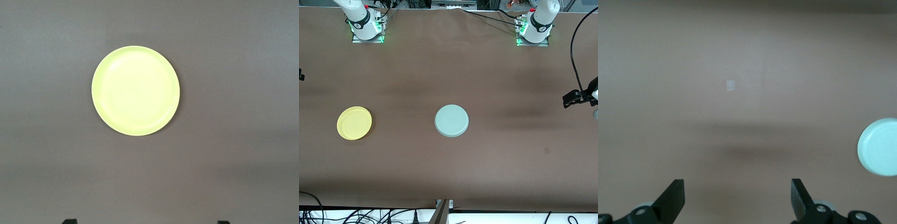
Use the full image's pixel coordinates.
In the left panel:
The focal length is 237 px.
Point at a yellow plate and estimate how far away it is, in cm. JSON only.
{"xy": [135, 91], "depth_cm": 50.2}
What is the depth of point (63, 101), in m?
0.517
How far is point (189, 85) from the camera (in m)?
0.497
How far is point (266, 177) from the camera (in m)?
0.537
